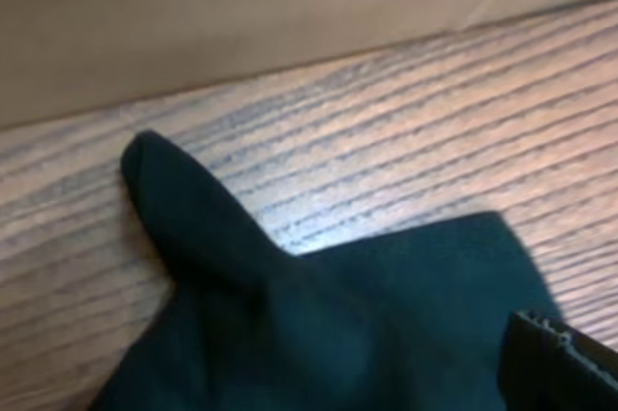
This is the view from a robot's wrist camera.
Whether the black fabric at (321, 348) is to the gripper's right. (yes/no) Yes
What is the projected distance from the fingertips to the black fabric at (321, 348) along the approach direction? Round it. 6 cm
